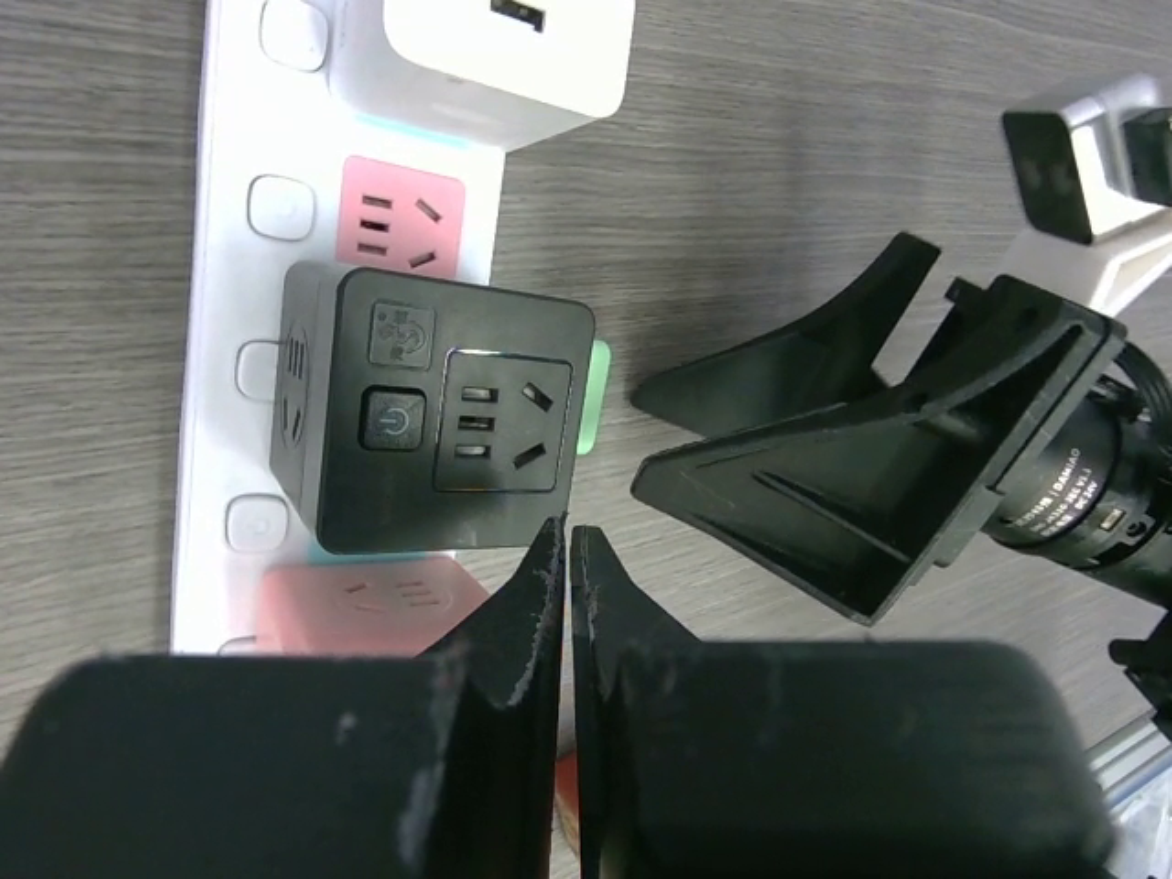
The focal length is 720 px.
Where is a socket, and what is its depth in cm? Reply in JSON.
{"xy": [400, 215], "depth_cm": 19.5}
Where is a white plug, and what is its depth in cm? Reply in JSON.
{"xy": [506, 74], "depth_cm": 14.7}
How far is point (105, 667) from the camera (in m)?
0.03
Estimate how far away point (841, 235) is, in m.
0.32
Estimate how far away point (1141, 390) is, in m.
0.22
